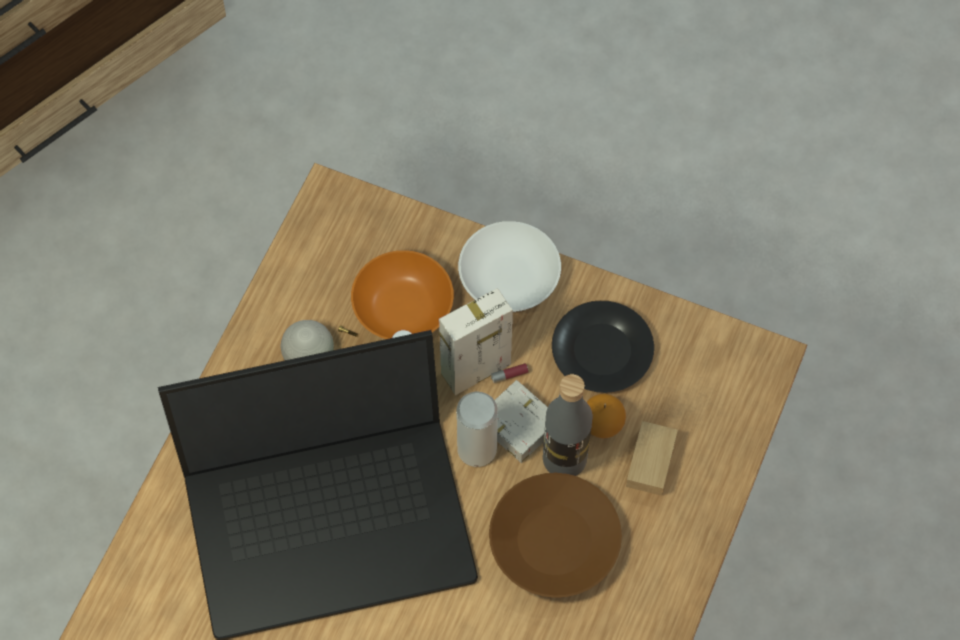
viewer distance to the plate located at <603, 345>: 2.80 m
depth reading for the block located at <651, 458>: 2.70 m
the box located at <520, 421> depth (from camera): 2.72 m
the spot at pixel <519, 260> z distance from camera: 2.86 m
farthest of the spot at pixel <574, 402> and the spot at pixel <78, 267>: The spot at pixel <78, 267>
nearer to lens (the spot at pixel <100, 237> / the spot at pixel <217, 558>): The spot at pixel <217, 558>
